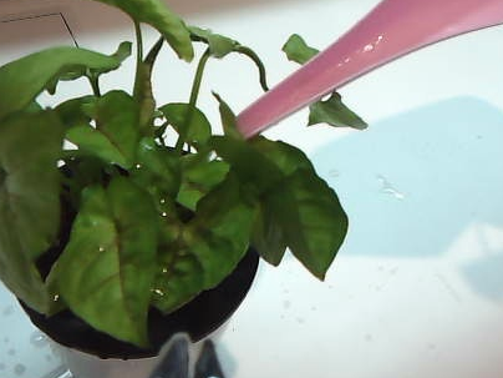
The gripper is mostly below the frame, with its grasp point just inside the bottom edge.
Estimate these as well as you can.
- How far is the plant at pixel x=107, y=222 displaced sideways from the gripper fingers (millimetres)? Reply in plain English.
- About 45 millimetres to the left, I think.
- How much does the wrist need to advance for the fingertips to be even with the plant at pixel x=107, y=222 (millimetres)? Reply in plain English.
- Estimated 106 millimetres.
